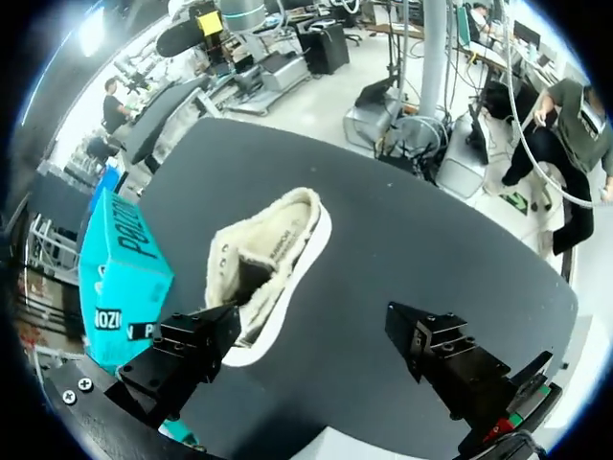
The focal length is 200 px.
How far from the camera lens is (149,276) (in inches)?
11.06

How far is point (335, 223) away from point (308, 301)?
0.113m

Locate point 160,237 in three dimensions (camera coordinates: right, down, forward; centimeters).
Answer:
(-36.7, 0.4, 39.0)

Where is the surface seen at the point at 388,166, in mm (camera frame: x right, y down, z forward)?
(121, -110, 292)

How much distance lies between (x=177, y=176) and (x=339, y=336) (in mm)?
541

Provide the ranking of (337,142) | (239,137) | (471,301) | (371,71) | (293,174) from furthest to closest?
(371,71)
(337,142)
(239,137)
(293,174)
(471,301)

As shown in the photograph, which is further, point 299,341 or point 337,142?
point 337,142

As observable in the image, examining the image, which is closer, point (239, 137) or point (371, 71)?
point (239, 137)

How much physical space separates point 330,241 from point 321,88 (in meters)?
1.891

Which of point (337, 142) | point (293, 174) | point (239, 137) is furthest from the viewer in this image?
point (337, 142)

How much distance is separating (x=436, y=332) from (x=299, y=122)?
1.669 metres

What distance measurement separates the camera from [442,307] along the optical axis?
20.7 centimetres

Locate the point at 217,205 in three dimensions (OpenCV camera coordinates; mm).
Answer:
(-182, -58, 359)

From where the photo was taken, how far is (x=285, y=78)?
1.492 m

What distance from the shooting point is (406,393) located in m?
0.181

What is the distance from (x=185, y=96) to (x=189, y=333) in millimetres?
1365

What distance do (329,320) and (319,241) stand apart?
4.06 inches

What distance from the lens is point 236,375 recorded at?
245 millimetres

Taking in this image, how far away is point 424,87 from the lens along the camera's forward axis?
61.8 cm

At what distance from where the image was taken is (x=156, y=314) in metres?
0.314

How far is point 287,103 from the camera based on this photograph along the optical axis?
1579mm

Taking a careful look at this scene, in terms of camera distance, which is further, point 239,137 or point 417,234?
point 239,137

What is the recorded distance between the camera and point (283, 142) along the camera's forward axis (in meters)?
0.370
